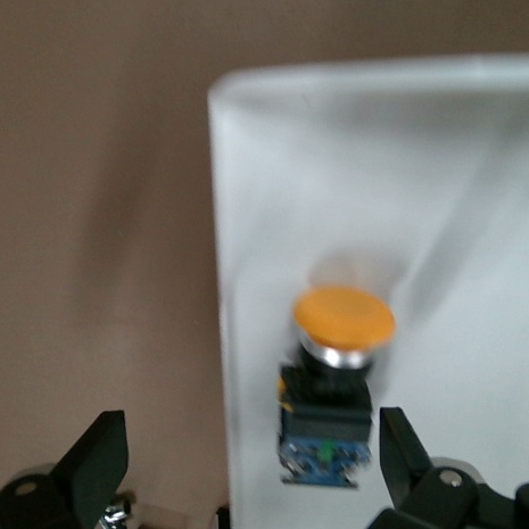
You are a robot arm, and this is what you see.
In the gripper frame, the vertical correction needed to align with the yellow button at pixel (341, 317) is 32 mm up.
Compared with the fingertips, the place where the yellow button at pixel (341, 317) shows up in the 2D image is higher.
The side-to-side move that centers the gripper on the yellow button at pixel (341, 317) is 36 mm to the right.
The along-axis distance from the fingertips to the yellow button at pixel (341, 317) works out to 22 mm.
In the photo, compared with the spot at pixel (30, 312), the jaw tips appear lower.
